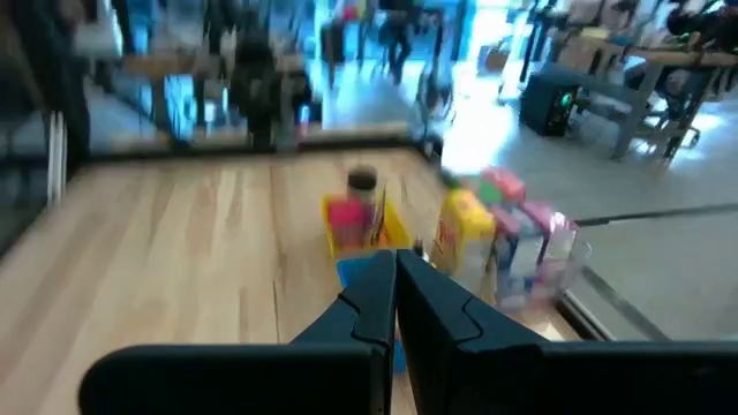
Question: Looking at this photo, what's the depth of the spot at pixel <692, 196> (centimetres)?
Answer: 254.8

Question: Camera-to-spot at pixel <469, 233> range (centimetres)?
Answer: 44.4

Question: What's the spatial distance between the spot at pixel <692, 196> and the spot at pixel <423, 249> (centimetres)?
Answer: 290.0

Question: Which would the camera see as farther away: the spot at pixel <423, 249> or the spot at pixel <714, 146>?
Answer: spot at pixel <714, 146>

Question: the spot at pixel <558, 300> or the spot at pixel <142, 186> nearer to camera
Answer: spot at pixel <558, 300>

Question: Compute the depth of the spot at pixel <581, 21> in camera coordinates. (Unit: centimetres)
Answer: 334.6

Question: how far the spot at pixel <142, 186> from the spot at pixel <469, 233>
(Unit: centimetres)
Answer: 61.2

